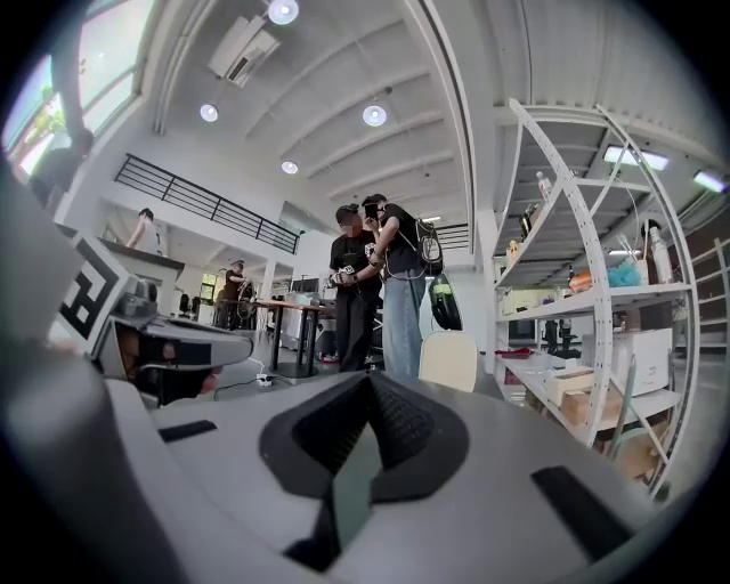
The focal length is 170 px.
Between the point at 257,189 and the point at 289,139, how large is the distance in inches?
77.88

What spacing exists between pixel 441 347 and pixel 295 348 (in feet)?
8.874

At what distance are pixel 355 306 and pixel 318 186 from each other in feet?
21.179

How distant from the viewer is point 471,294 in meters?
4.373

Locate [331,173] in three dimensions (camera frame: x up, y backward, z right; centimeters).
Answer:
(411.8, -547.6, -123.4)

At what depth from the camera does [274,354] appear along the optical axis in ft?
5.627

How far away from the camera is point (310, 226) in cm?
644.5

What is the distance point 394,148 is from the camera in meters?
4.283

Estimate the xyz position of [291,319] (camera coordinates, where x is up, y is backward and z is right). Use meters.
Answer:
(-0.569, -2.910, -1.327)

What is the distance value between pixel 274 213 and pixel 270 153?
2.143m

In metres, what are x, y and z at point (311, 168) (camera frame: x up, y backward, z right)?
(4.308, -5.300, -1.924)

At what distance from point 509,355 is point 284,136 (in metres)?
7.201

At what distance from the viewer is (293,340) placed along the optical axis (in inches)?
108.85

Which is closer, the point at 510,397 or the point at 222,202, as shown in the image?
the point at 510,397

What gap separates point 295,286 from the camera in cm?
488.0

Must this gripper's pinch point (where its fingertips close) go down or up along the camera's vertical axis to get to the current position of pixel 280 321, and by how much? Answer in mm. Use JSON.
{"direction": "down", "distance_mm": 313}

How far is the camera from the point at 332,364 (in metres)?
2.246

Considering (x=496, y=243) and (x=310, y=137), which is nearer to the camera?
(x=496, y=243)

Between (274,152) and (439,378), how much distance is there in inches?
280.53

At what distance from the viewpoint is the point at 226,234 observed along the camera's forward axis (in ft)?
13.863

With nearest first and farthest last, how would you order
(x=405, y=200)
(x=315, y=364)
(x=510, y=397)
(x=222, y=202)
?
1. (x=510, y=397)
2. (x=315, y=364)
3. (x=222, y=202)
4. (x=405, y=200)

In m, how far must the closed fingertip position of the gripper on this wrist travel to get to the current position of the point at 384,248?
1.067

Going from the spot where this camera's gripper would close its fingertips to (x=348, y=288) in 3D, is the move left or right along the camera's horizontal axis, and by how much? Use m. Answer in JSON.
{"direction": "left", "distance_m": 0.149}

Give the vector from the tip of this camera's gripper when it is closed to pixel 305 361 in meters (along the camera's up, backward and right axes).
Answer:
(-0.935, -2.054, -0.813)

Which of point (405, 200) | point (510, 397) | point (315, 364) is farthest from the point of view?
point (405, 200)

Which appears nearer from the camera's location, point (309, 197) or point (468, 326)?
point (468, 326)

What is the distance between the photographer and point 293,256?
5875 mm
